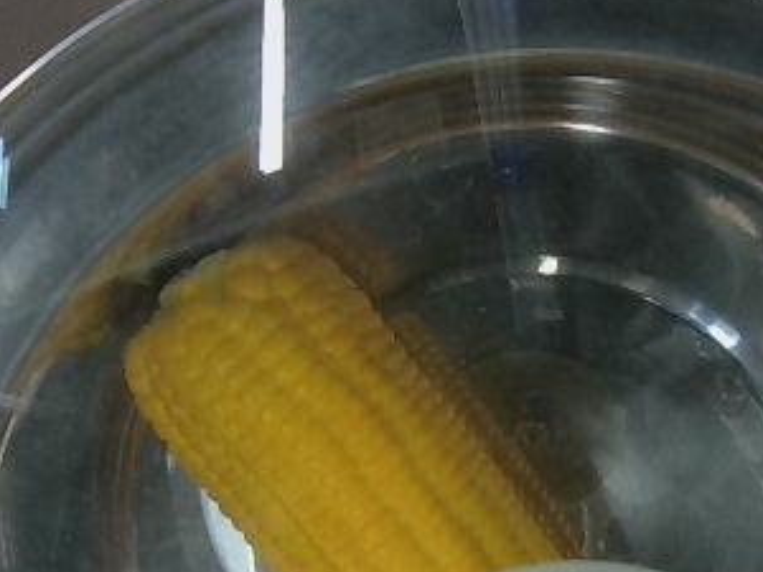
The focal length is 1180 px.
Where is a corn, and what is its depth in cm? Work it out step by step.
Pixel: (375, 486)
Edge pixels: (243, 527), (438, 361)
Size in the image = √((438 − 243)² + (527 − 361)²) = 256 px
Actual size ≈ 5.2 cm
Depth = focal length × actual size / size in the image = 1180 × 5.2 / 256 = 24.0 cm
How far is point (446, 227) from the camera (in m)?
0.238
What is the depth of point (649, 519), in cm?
28.0
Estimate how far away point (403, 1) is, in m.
0.177
